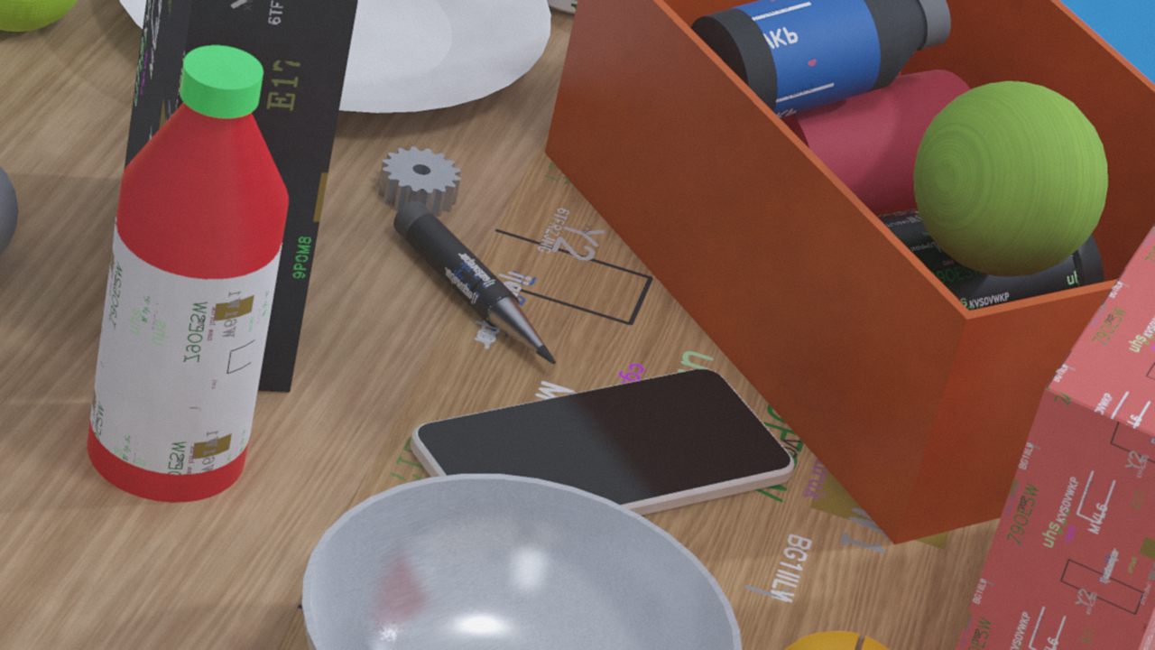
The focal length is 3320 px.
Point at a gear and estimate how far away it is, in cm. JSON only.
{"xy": [419, 180], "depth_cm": 153.2}
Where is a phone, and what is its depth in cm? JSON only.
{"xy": [619, 442], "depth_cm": 141.0}
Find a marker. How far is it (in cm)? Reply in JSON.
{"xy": [466, 274], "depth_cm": 147.6}
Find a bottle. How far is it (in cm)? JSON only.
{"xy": [821, 46], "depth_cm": 150.0}
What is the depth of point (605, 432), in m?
1.41
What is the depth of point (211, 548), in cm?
132.0
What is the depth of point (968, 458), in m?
1.39
